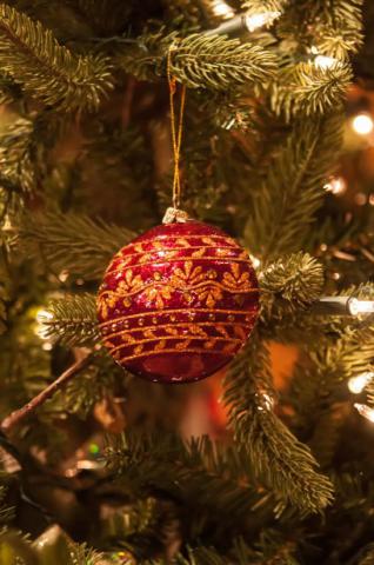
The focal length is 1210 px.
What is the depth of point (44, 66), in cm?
57.7
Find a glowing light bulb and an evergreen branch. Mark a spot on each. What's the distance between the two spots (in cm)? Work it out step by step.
Glowing light bulb: pixel (260, 20), depth ≈ 61.1 cm
Evergreen branch: pixel (271, 436), depth ≈ 61.0 cm
Gap across the image ≈ 20.9 cm
Depth gap = 61.1 − 61.0 = 0.1 cm
Straight-line distance = √(gap across the image² + depth gap²) = √(20.9² + 0.1²) = 20.9 cm
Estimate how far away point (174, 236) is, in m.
0.573
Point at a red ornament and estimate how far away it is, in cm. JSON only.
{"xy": [178, 303], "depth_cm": 55.8}
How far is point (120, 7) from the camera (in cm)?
65.9
